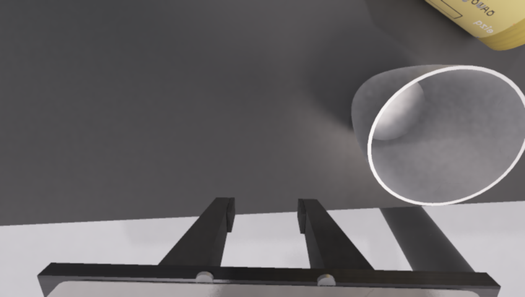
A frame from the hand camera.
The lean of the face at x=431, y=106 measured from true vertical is 10°.
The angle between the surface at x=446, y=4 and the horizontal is 77°.
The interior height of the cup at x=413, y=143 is 8.4 centimeters.
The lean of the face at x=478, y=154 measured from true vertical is 3°.
